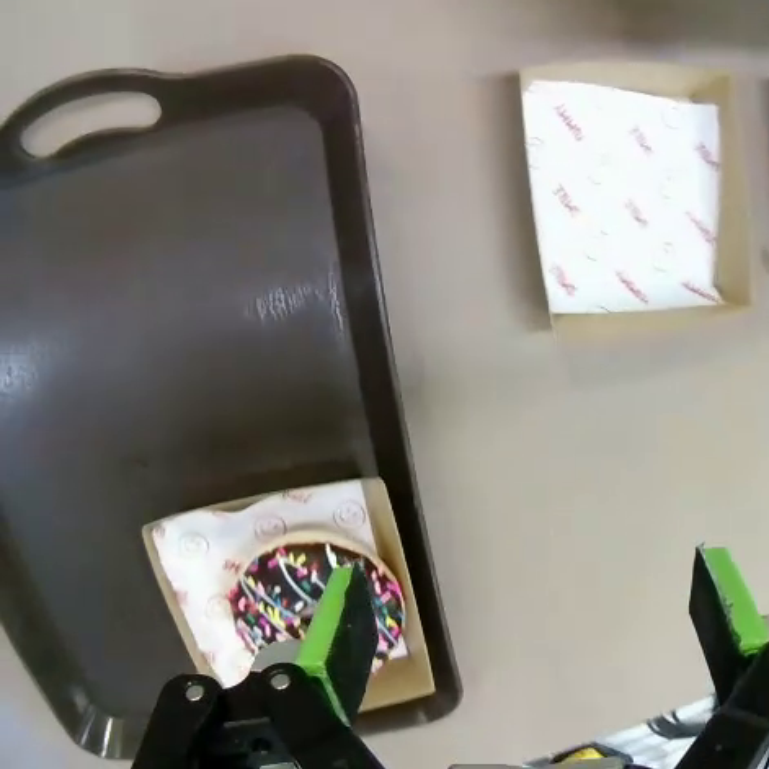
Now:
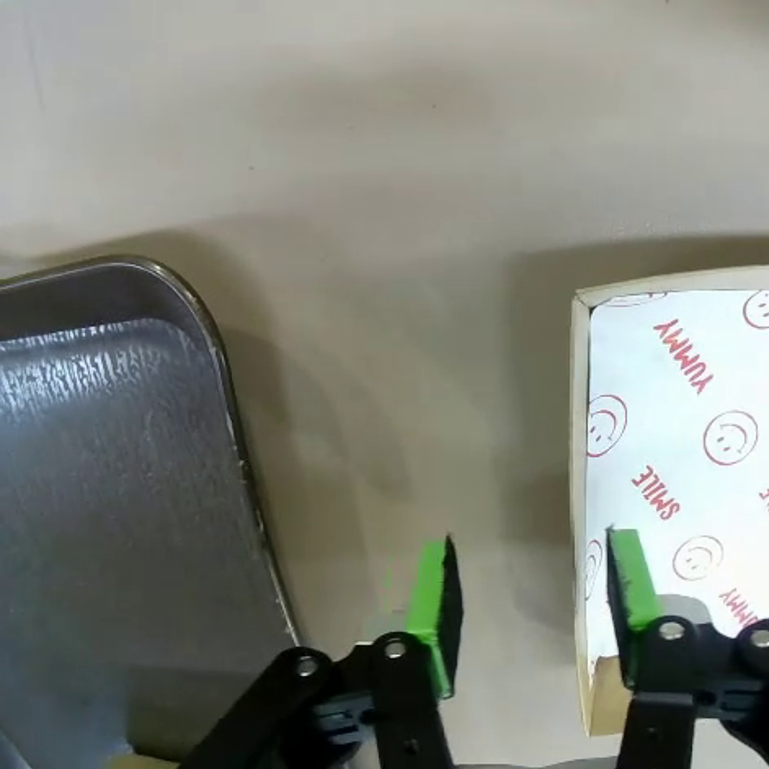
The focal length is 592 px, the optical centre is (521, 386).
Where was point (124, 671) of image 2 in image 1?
[202, 401]
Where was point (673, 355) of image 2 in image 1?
[564, 123]
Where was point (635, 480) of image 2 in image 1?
[554, 192]
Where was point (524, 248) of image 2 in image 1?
[487, 74]
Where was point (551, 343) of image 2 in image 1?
[502, 118]
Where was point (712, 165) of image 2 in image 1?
[572, 38]
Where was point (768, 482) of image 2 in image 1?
[627, 198]
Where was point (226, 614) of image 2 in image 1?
[305, 309]
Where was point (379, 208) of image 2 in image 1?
[415, 55]
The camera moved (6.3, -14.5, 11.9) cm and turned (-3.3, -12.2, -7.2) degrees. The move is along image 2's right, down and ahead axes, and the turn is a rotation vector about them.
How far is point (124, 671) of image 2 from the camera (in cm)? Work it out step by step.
In image 1: (202, 401)
Lens distortion: too large to triangulate
Depth by eye: about 18.5 cm
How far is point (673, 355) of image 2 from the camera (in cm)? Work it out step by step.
In image 1: (564, 123)
Lens distortion: too large to triangulate
Depth by eye: about 16.1 cm
